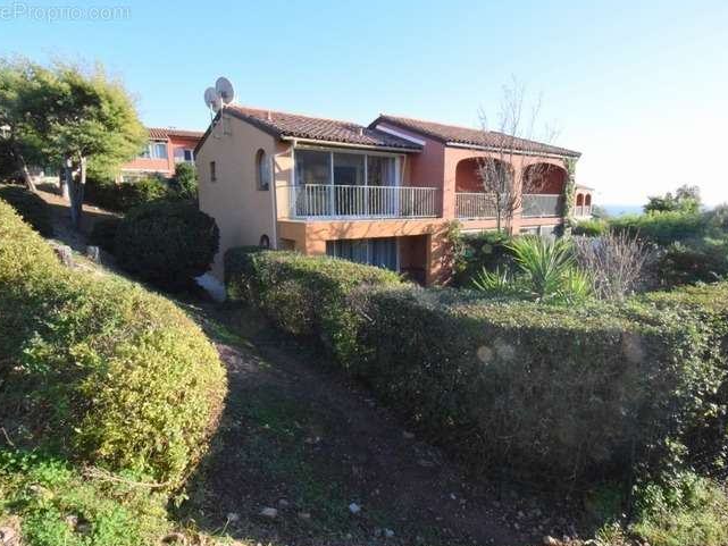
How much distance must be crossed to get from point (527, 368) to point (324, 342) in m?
3.63

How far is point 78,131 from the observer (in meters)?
14.9

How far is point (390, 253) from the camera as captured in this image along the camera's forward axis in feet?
47.3

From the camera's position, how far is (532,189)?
17.9 m

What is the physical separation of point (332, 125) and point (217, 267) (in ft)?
21.4

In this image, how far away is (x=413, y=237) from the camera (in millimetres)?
14856

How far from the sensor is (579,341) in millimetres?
3360

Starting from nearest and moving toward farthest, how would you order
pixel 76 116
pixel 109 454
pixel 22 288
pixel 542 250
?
pixel 109 454
pixel 22 288
pixel 542 250
pixel 76 116

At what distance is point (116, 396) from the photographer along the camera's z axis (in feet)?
9.63

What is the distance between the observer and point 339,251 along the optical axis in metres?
12.9

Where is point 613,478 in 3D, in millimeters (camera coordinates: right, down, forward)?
(2285, 1875, 3569)

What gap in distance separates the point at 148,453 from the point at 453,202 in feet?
43.7

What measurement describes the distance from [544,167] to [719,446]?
16.6 meters

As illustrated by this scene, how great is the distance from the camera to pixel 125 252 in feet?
39.2

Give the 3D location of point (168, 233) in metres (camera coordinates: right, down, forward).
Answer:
(-5.18, -1.06, 11.25)

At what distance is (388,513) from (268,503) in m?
1.03

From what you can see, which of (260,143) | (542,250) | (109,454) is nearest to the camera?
(109,454)

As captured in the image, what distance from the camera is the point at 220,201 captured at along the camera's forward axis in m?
15.2

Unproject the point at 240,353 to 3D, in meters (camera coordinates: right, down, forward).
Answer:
(-1.89, 1.25, 6.39)

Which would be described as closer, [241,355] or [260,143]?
[241,355]

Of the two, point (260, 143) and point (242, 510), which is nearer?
point (242, 510)

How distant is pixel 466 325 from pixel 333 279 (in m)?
2.74
